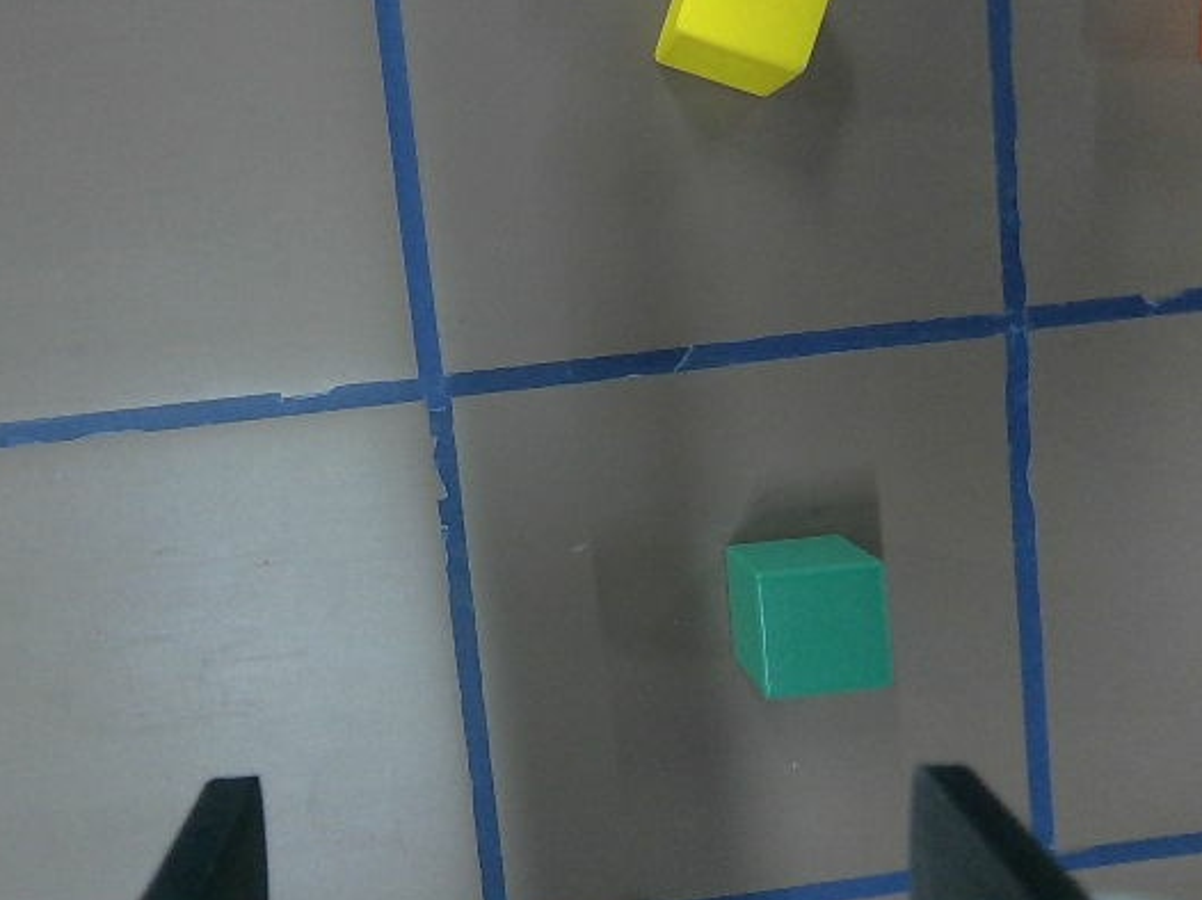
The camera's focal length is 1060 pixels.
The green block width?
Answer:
5.8 cm
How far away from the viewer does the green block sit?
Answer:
39.5 cm
